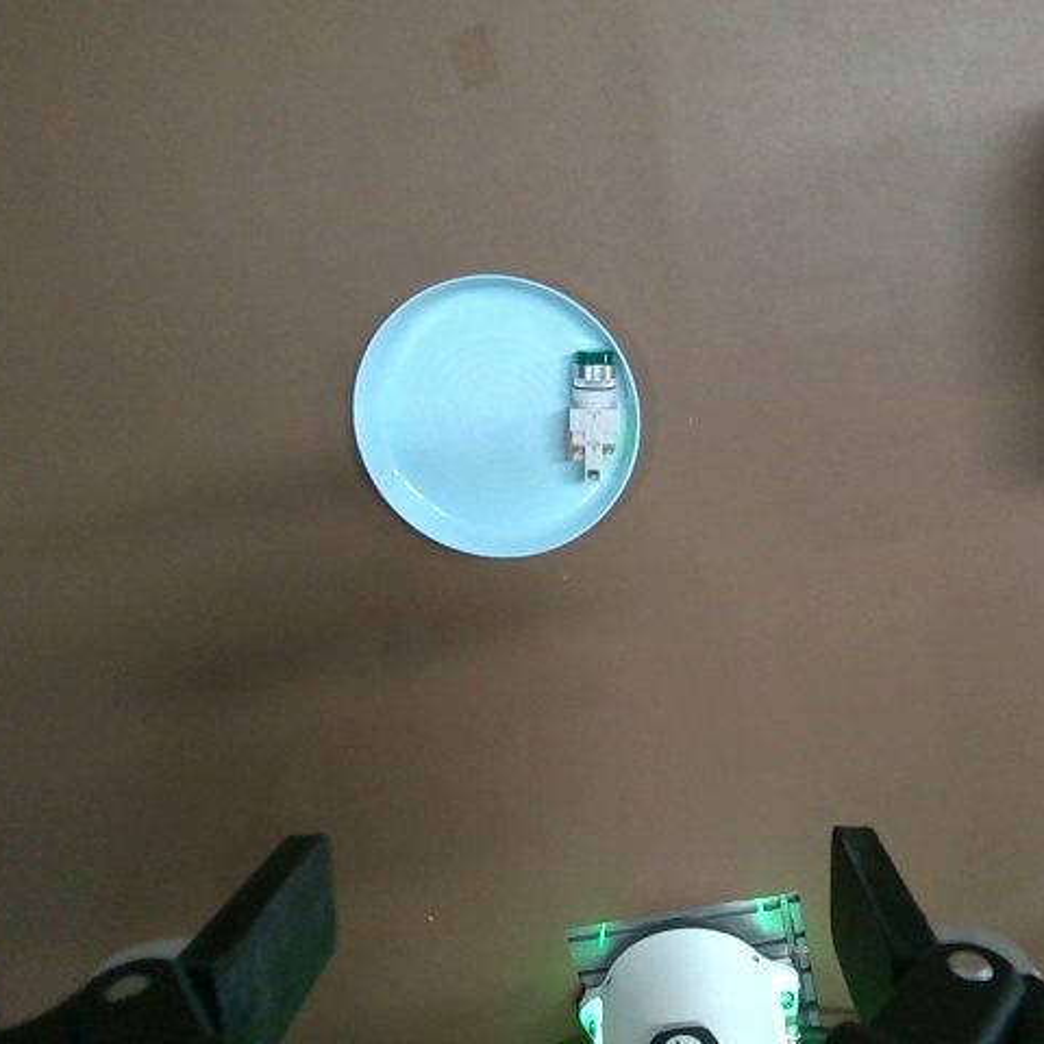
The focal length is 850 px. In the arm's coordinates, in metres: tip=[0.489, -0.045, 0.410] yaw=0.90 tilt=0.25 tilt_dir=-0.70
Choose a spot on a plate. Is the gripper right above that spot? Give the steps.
Plate: at (462, 396)
Going straight down, the gripper lands at: (627, 416)
Gap right in the picture: about -0.108 m
Gap up in the picture: about 0.014 m
Picture right, in the arm's axes = (cos(yaw), sin(yaw)) = (cos(0.90), sin(0.90)) = (0.622, 0.783)
Picture up, in the arm's axes = (-sin(yaw), cos(yaw)) = (-0.783, 0.622)
Move = gap right * picture right + gap up * picture up = -0.108 * (0.622, 0.783) + 0.014 * (-0.783, 0.622) = (-0.078, -0.076) m
New position = tip + move = (0.489, -0.045) + (-0.078, -0.076) = (0.411, -0.121) m
Distance to move = sqrt((-0.078)^2 + (-0.076)^2) = 0.109 m
Lined up (within 0.02 m)? 0.109 >= 0.02, so no
